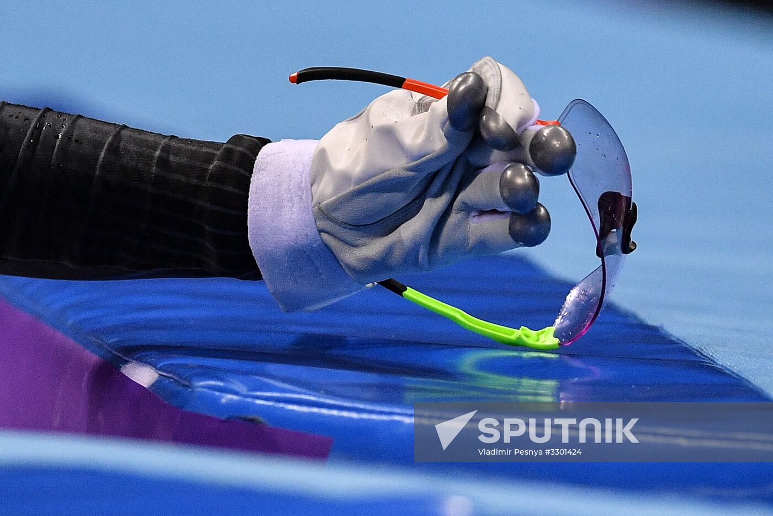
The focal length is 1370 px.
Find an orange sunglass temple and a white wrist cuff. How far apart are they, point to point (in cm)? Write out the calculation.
Orange sunglass temple: pixel (380, 80), depth ≈ 68.0 cm
White wrist cuff: pixel (292, 231), depth ≈ 65.5 cm
Gap across the image ≈ 8.6 cm
Depth gap = 68.0 − 65.5 = 2.5 cm
Distance = √(gap across the image² + depth gap²) = √(8.6² + 2.5²) = 9.0 cm
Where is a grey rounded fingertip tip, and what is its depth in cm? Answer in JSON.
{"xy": [466, 100], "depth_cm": 58.4}
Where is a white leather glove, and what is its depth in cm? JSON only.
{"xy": [412, 187], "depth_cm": 62.5}
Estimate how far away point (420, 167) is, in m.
0.61
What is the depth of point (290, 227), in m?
0.66
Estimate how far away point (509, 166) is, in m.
0.59
